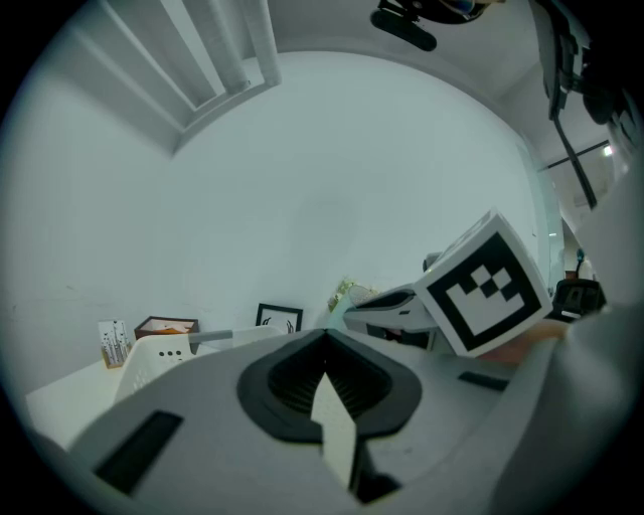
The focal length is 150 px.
viewer distance to pixel [283, 174] ... 47.4 cm
pixel [315, 279]–pixel [283, 174] distance ... 37.0 cm
depth to pixel [396, 219] ... 47.6 cm
3D dist pixel [362, 197] to pixel [396, 219] ... 13.8 cm
pixel [362, 197] distance from lens ... 47.6 cm
measured distance pixel [343, 164] to pixel [290, 322] ... 54.8 cm
camera range to pixel [290, 322] ... 42.9 cm
